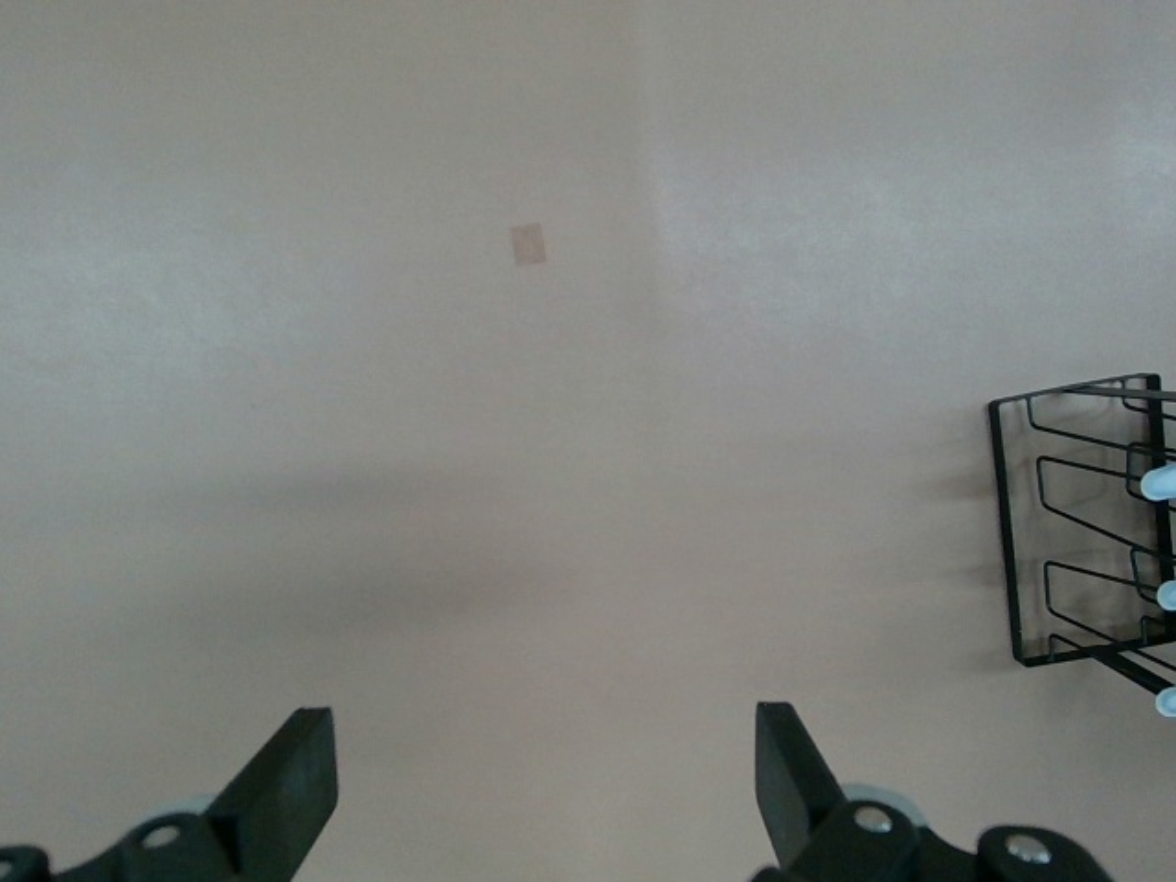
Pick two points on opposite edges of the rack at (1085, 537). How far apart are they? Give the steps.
Physical span ~ 22.8 cm
Edges: (1082, 383), (1082, 658)
Apparent span = 658 - 383 = 275 px
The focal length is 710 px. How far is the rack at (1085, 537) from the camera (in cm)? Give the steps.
Depth = focal length * physical span / apparent span = 710 * 22.8 / 275 = 58.9 cm
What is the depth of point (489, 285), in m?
0.55
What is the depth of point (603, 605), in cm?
58.5
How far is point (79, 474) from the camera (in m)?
0.57
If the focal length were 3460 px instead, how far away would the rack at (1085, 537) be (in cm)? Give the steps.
Depth = focal length * physical span / apparent span = 3460 * 22.8 / 275 = 286.9 cm
